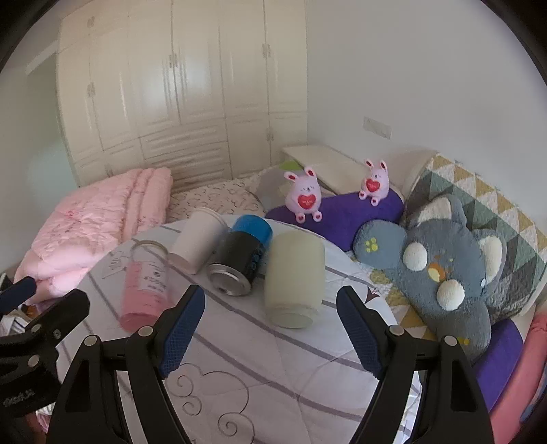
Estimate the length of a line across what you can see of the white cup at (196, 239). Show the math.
Actual size ≈ 10.5 cm
Endpoints: (177, 267), (216, 212)
Size in the image = √((216 − 177)² + (267 − 212)²) = 67 px
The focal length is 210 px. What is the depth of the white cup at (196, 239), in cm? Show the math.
Depth = focal length × actual size / size in the image = 210 × 10.5 / 67 = 32.9 cm
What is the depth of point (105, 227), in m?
0.728
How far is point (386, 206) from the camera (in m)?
0.712
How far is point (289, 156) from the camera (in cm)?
153.3
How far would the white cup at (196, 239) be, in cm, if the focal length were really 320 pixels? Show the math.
Depth = focal length × actual size / size in the image = 320 × 10.5 / 67 = 50.1 cm
